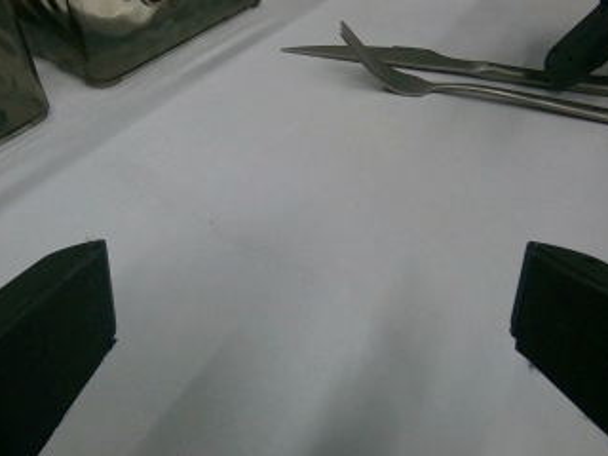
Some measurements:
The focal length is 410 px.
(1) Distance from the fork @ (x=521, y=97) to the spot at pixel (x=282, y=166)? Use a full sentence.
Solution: The distance of the spot at pixel (x=282, y=166) from the fork @ (x=521, y=97) is about 15.4 centimetres.
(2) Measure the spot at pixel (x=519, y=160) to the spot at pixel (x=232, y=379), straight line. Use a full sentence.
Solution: The estimated distance from the spot at pixel (x=232, y=379) to the spot at pixel (x=519, y=160) is 17.8 centimetres.
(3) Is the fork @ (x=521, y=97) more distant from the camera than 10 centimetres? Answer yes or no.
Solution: Yes.
